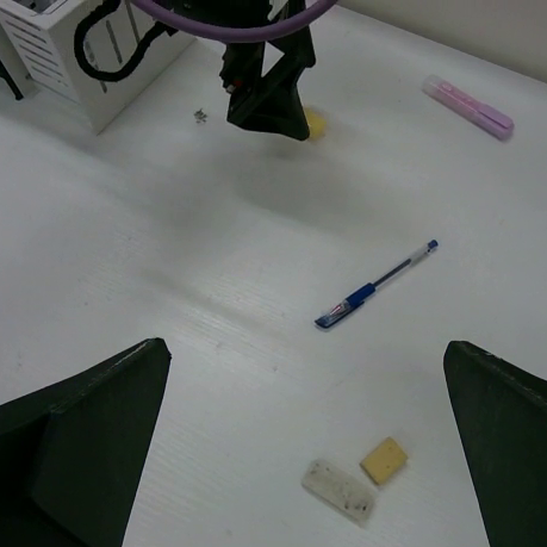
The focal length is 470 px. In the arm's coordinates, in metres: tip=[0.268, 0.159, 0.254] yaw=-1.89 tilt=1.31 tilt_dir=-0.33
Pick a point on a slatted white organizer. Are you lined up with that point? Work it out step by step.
Slatted white organizer: pixel (58, 49)
Where the gripper would land if it went straight down: (291, 450)
Offset right in the picture ≈ -0.214 m
Offset up in the picture ≈ 0.324 m
Picture right, in the arm's axes = (cos(yaw), sin(yaw)) = (cos(-1.89), sin(-1.89)) = (-0.314, -0.949)
Picture up, in the arm's axes = (-sin(yaw), cos(yaw)) = (0.949, -0.314)
Move = offset right · picture right + offset up · picture up = -0.214 · (-0.314, -0.949) + 0.324 · (0.949, -0.314) = (0.375, 0.101) m
Target = tip + move = (0.268, 0.159) + (0.375, 0.101) = (0.643, 0.260) m
Distance to move = √(0.375² + 0.101²) = 0.388 m
Lined up (within 0.02 m)? 0.388 ≥ 0.02, so no
